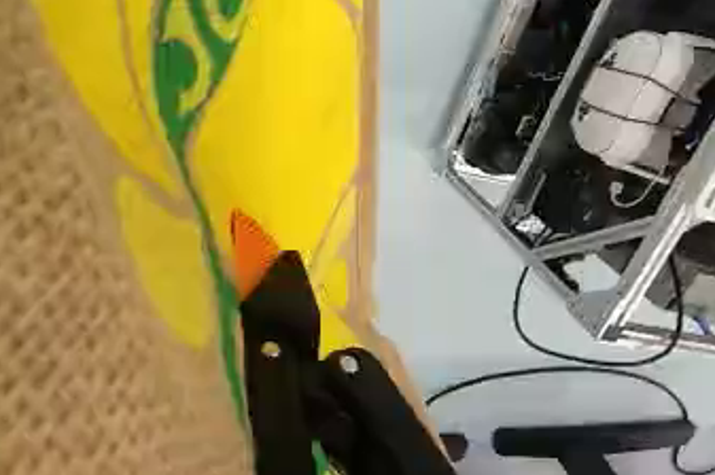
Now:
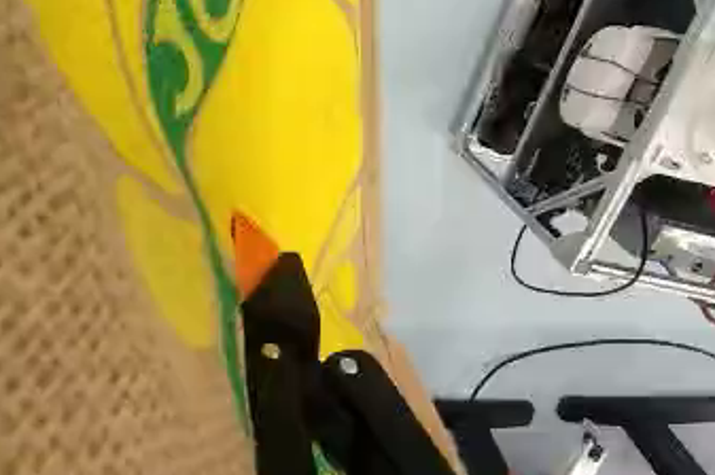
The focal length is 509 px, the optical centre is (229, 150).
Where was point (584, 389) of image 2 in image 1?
[520, 419]
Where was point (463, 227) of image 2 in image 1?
[391, 252]
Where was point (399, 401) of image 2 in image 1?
on the gripper
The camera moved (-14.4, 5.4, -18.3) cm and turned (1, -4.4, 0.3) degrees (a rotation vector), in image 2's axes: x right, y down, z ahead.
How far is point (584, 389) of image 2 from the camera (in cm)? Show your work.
Same point in image 1: (520, 419)
Lens distortion: small
Corrected for the turn = (520, 419) rotated by (-1, 4.4, -0.3) degrees = (579, 442)
Parallax in y = 442 - 389 = 53 px
Pixels from centre = 442 - 150 = 292 px
Depth = (focal length * move down - pixels from centre * move ahead) / parallax = (509 * 5.4 - 292 * (-18.3)) / 53 = (2748.6 - (-5343.6)) / 53 = 8092.2 / 53 = 152.7 cm
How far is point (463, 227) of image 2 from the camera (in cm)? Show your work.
Same point in image 1: (391, 252)
Lens distortion: small
Corrected for the turn = (391, 252) rotated by (-1, 4.4, -0.3) degrees = (436, 263)
Parallax in y = 263 - 227 = 36 px
Pixels from centre = 263 - 150 = 113 px
Depth = (focal length * move down - pixels from centre * move ahead) / parallax = (509 * 5.4 - 113 * (-18.3)) / 36 = (2748.6 - (-2067.9)) / 36 = 4816.5 / 36 = 133.8 cm
